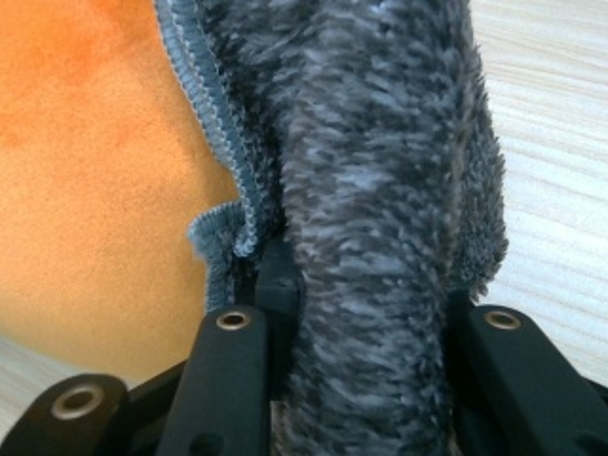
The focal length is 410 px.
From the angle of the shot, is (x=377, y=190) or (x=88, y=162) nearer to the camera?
(x=377, y=190)

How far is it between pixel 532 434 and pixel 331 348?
3.1 centimetres

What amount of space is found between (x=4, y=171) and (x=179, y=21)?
6.5 cm

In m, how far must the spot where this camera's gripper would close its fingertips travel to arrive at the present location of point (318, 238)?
0.043

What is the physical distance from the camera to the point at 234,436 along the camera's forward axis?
0.048 m

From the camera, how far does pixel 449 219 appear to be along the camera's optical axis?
0.071 meters

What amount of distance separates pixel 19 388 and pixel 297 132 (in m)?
0.177

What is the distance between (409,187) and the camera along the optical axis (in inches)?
2.62

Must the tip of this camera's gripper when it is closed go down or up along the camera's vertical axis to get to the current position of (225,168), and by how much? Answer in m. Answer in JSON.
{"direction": "up", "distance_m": 0.021}

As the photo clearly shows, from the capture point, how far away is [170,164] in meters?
0.089

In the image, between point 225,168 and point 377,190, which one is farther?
point 225,168

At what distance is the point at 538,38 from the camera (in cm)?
21.2

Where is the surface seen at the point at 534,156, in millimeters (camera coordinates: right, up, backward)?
(105, 33, -187)

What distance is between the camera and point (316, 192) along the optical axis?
0.070m

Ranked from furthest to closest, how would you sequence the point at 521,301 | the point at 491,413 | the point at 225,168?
the point at 521,301
the point at 225,168
the point at 491,413

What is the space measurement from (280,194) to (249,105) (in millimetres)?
19

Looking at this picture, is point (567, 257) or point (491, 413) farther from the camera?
point (567, 257)

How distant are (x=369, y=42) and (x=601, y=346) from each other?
15.2 cm

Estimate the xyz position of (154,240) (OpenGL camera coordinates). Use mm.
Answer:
(-35, -3, -96)

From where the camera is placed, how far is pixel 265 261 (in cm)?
8.3

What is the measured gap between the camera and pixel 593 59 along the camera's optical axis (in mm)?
203

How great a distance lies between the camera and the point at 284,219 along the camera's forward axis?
90mm

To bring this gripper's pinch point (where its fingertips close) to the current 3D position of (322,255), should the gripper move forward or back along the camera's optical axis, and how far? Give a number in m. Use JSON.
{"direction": "back", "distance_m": 0.042}

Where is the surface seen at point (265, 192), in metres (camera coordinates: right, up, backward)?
(-0.008, 0.007, -0.086)

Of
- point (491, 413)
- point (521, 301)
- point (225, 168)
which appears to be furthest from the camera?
point (521, 301)

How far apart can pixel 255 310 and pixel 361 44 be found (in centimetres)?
4.9

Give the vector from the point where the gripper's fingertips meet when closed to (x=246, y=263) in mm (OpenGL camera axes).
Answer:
(-23, 1, 17)
